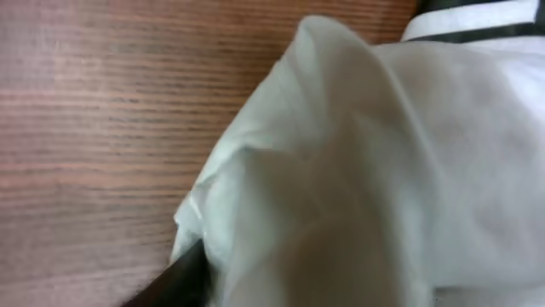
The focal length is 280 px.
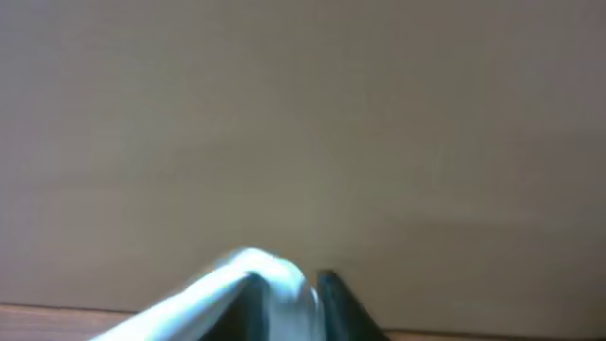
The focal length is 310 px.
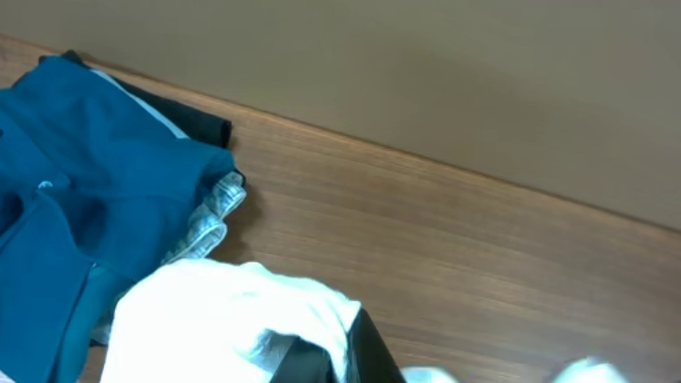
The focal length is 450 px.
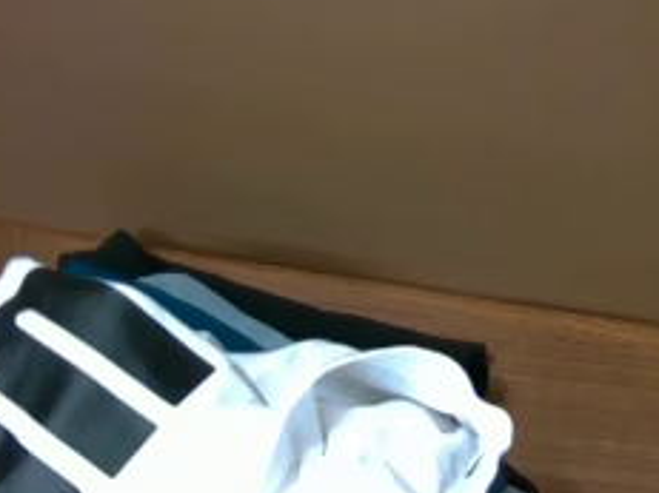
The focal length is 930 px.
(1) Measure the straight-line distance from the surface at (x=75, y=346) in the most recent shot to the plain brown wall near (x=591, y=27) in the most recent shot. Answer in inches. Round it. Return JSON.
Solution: {"estimate_in": 8}
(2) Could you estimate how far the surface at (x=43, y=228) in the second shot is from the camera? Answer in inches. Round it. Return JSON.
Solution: {"estimate_in": 12}
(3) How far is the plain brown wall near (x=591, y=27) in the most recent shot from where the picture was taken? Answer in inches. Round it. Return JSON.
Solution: {"estimate_in": 13}
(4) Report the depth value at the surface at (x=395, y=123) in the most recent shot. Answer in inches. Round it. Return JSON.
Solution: {"estimate_in": 16}
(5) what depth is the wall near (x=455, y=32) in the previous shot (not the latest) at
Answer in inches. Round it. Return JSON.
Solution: {"estimate_in": 16}
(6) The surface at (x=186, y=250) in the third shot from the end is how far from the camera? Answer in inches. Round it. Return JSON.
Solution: {"estimate_in": 12}
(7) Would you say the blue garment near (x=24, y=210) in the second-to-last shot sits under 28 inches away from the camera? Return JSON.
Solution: {"estimate": true}
